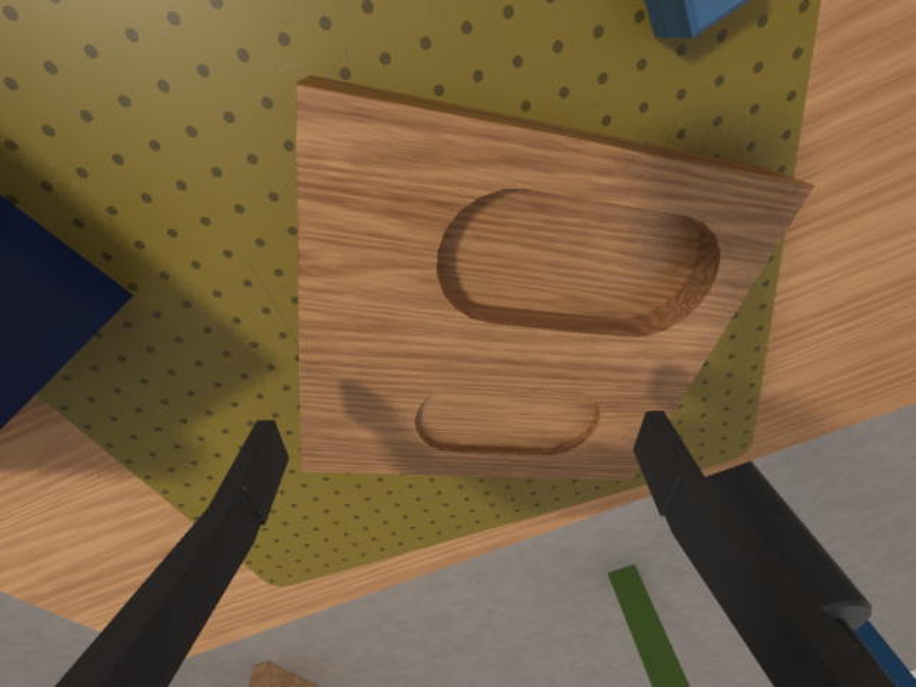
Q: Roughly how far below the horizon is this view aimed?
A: 54°
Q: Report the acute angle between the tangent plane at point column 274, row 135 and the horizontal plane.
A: 0°
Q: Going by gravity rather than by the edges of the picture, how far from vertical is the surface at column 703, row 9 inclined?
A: 89°
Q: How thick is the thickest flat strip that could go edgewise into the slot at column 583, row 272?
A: 5 centimetres
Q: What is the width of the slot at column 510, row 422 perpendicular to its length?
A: 4 centimetres
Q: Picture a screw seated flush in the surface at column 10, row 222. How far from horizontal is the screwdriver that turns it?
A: 0°
